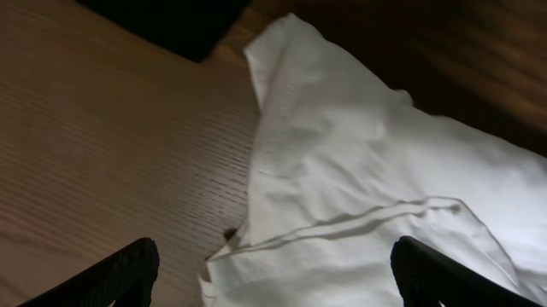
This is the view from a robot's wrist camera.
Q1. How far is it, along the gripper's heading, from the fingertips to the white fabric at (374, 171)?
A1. 6.9 centimeters.

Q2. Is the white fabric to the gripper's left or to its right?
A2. Right.

